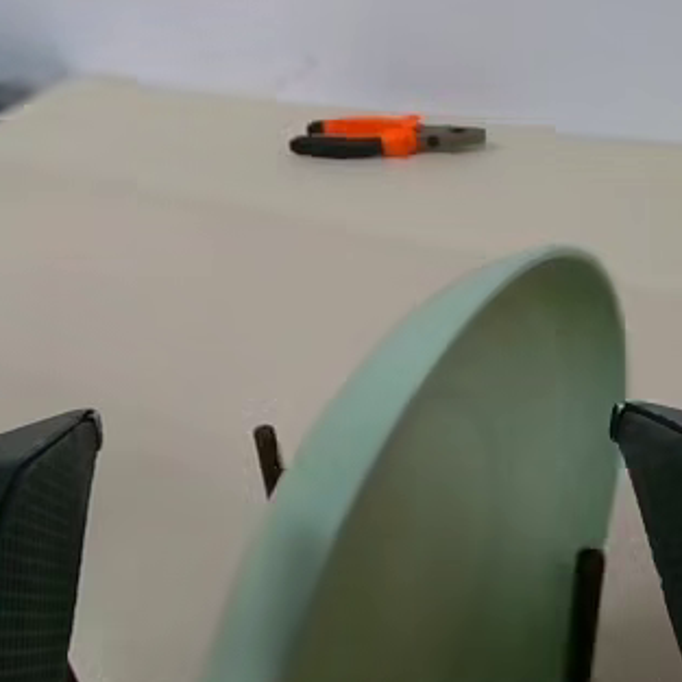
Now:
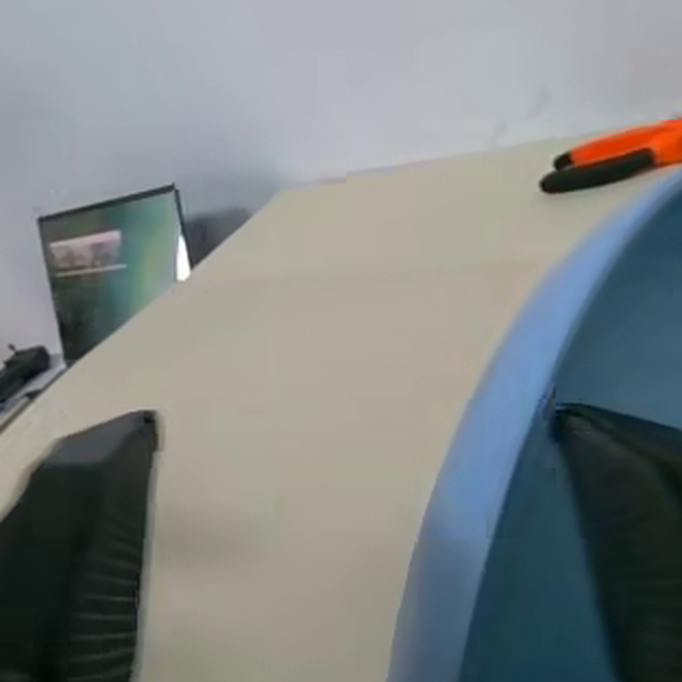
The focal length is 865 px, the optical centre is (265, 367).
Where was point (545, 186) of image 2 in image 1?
[294, 146]
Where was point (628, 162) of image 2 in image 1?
[363, 145]
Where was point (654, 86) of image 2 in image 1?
[404, 83]
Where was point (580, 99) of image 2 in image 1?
[345, 75]
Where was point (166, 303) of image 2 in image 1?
out of view
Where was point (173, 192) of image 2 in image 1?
out of view
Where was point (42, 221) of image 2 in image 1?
out of view
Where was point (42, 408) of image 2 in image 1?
out of view
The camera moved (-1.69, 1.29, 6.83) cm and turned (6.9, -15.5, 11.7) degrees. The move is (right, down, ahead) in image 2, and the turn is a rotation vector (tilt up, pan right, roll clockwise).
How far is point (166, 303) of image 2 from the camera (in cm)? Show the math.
Match in image 1: out of view, so can't triangulate
Depth ≈ 76.9 cm
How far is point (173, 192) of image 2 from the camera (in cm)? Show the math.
Match in image 1: out of view, so can't triangulate
Depth ≈ 91.9 cm
